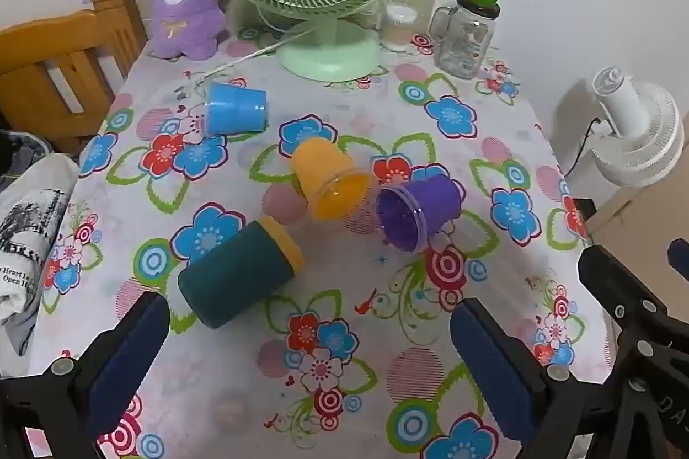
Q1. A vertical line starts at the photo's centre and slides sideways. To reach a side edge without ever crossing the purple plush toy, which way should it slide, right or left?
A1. right

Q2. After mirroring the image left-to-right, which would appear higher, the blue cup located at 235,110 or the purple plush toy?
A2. the purple plush toy

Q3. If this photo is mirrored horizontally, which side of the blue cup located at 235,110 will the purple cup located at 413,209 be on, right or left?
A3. left

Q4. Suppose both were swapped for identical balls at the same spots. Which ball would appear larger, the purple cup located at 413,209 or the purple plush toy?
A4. the purple cup

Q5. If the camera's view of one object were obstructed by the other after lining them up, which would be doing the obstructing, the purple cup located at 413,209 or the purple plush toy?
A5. the purple cup

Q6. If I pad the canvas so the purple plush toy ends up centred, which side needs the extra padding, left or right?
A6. left

